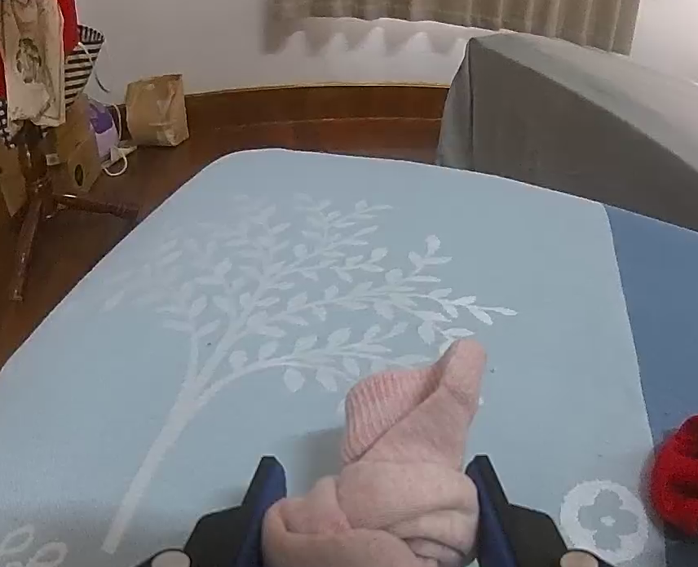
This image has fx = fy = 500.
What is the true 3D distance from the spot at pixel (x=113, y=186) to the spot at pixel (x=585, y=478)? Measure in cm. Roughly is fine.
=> 168 cm
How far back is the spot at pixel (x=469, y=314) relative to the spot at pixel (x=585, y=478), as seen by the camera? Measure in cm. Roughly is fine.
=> 7 cm
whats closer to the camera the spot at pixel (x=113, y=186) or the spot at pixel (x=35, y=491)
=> the spot at pixel (x=35, y=491)
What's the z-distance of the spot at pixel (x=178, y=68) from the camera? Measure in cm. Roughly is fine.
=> 172 cm
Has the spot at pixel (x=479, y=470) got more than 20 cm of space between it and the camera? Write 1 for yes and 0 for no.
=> 0
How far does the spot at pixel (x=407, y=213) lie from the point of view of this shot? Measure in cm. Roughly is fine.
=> 28 cm
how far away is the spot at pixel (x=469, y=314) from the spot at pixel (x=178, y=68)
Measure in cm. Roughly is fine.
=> 187 cm
